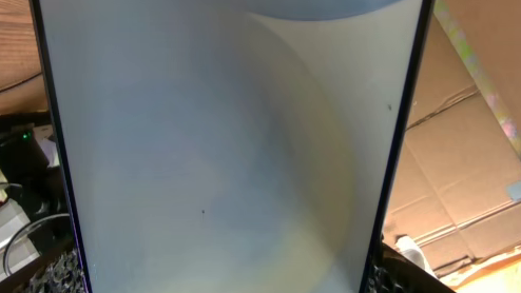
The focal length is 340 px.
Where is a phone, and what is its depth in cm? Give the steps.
Position in the image: (231, 53)
Edges: (56, 133), (402, 133)
Size in pixels = 402 - 56 = 346 px
Physical size ≈ 7.8 cm
Distance = focal length · physical size / size in pixels = 340 · 7.8 / 346 = 7.7 cm
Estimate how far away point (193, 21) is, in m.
0.069
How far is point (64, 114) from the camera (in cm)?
7.5
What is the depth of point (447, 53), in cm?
85.2
